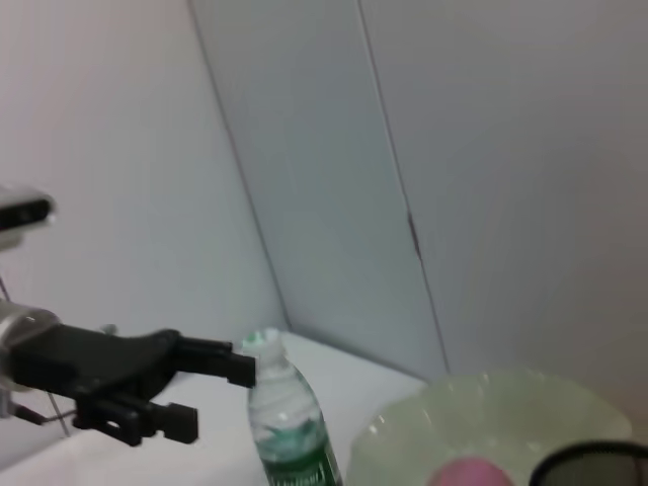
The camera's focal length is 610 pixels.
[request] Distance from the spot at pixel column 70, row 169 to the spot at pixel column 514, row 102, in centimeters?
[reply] 58.5 centimeters
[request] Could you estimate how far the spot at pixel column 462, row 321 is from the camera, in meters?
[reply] 0.606 meters
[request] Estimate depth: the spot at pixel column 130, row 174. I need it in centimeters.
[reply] 84.4 centimeters
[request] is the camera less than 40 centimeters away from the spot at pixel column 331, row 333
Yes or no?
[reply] No
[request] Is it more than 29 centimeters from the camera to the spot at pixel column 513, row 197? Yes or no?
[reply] Yes
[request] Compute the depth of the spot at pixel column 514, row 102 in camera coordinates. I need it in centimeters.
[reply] 45.7 centimeters
